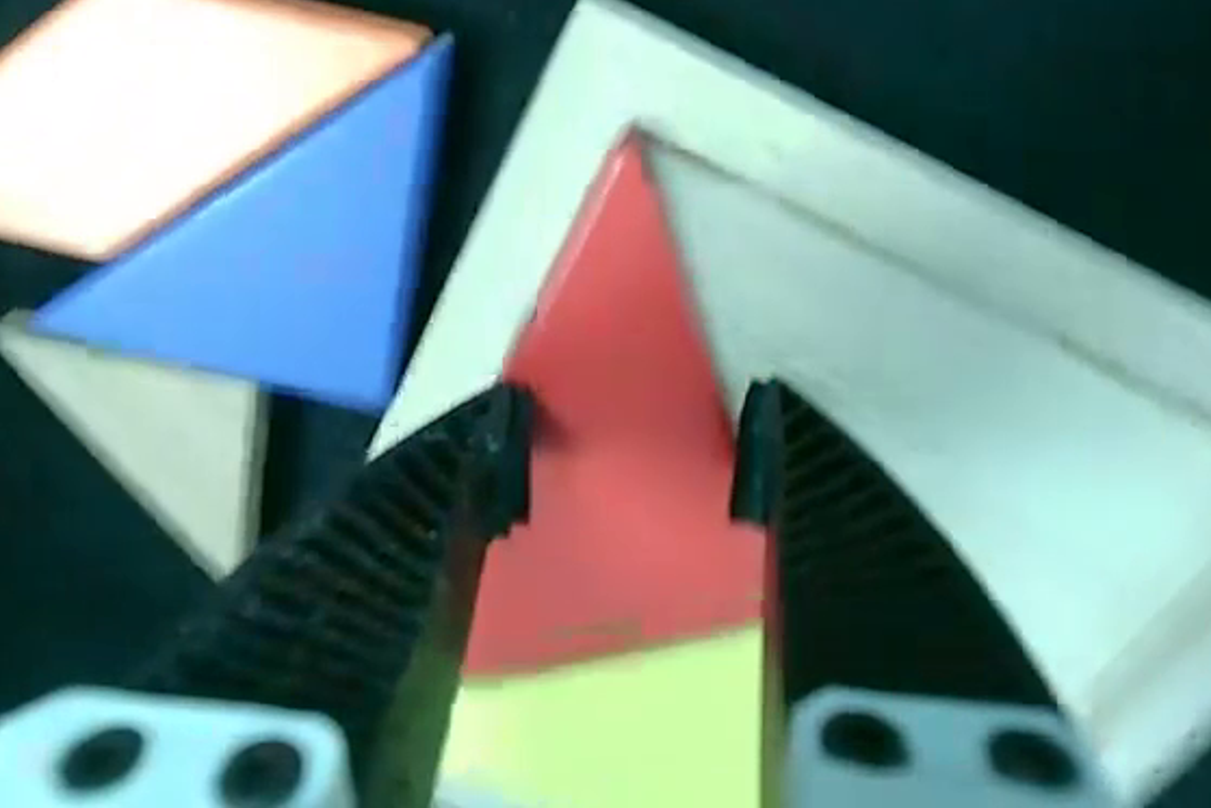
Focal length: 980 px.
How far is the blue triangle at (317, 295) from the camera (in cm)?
12.5
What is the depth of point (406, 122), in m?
0.115
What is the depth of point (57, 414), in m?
0.140
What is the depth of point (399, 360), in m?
0.131
